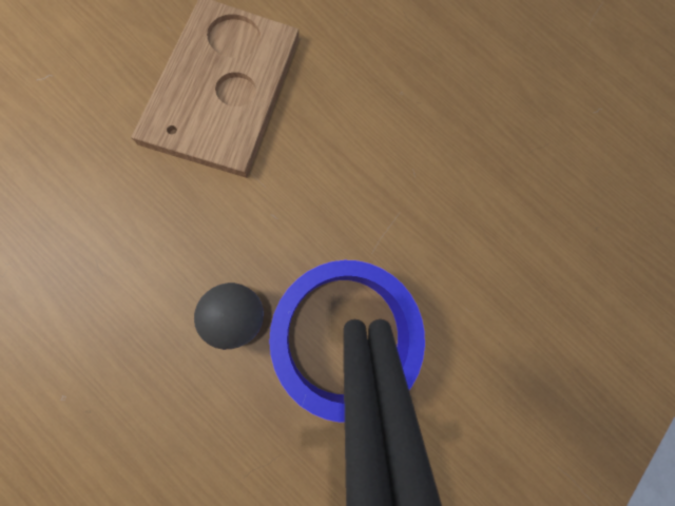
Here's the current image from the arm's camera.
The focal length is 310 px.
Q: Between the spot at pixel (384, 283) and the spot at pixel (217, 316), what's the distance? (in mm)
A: 102 mm
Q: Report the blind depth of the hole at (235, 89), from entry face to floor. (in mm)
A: 5 mm
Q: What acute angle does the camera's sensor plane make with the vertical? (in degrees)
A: 76 degrees
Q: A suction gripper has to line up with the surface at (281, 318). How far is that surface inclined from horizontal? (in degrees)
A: 0 degrees
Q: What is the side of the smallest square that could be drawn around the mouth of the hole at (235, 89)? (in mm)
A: 30 mm
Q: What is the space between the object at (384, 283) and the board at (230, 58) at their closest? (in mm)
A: 85 mm
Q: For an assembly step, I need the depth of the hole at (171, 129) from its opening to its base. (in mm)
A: 5 mm
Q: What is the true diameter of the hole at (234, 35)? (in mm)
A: 41 mm
